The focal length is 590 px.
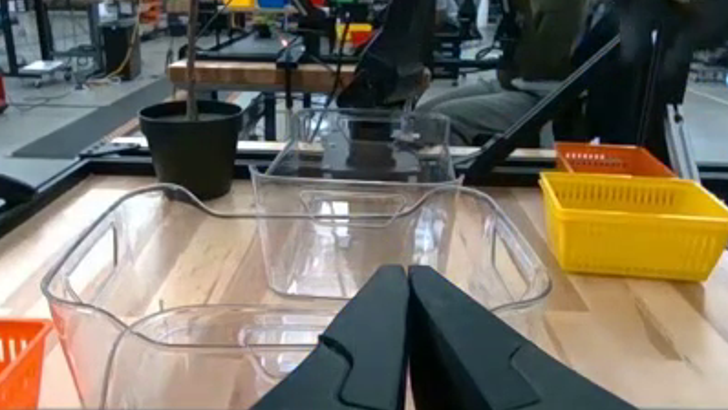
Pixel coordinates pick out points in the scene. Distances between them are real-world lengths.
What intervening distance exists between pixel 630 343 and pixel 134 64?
234.25 inches

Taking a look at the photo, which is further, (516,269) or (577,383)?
(516,269)

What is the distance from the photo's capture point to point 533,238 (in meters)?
0.641

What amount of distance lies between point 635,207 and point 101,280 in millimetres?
524

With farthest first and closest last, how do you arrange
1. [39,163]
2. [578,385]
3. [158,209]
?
[39,163] → [158,209] → [578,385]

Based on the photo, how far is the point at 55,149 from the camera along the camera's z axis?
3.922 metres

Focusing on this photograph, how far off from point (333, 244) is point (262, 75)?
1.472 m

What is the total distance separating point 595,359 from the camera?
1.419ft

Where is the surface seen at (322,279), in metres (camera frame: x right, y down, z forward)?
(-0.037, 0.066, 0.530)

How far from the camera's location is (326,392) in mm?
61

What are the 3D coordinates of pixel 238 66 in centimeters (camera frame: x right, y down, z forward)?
(-40.2, -44.4, 189.0)

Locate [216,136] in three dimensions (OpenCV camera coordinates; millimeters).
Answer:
(-174, -81, 698)

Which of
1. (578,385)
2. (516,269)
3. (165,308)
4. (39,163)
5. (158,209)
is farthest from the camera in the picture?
(39,163)

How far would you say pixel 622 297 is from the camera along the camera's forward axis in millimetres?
521

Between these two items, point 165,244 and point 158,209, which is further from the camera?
point 158,209

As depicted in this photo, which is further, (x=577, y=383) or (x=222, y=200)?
(x=222, y=200)

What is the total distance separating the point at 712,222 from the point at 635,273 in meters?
0.080

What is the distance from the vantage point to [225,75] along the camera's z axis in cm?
190.7

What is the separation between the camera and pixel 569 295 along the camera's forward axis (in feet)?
1.715

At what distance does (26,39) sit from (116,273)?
5.968 metres

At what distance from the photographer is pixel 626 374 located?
41.7cm

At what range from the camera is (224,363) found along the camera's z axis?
16.52 inches

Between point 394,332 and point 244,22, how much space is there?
259.4 cm
